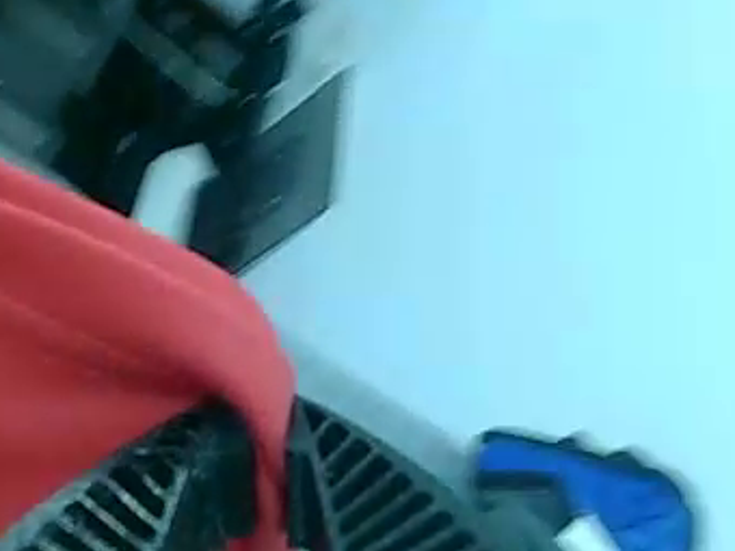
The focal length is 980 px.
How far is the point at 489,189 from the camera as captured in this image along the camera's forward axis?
0.819m

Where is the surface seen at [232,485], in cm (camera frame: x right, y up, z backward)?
(-1.7, -2.6, -12.1)

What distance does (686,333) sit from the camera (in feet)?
2.020

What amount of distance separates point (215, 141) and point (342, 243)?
1.073 ft

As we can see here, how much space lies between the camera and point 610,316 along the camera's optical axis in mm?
666

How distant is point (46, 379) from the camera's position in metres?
0.135

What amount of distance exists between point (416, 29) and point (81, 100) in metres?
0.459

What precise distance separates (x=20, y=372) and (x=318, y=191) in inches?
35.09

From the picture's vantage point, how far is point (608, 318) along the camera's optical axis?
66.7 centimetres

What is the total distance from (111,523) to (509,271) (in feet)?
2.217

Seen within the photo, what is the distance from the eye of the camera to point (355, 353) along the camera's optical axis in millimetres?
870

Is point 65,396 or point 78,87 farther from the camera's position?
point 78,87

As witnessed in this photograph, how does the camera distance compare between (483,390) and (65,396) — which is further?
(483,390)

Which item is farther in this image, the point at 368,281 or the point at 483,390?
the point at 368,281

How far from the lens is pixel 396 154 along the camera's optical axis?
0.937 meters

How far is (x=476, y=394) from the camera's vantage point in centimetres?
72.8

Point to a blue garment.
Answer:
(586, 508)

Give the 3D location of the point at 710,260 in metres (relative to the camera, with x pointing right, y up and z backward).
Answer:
(0.211, 0.010, -0.623)
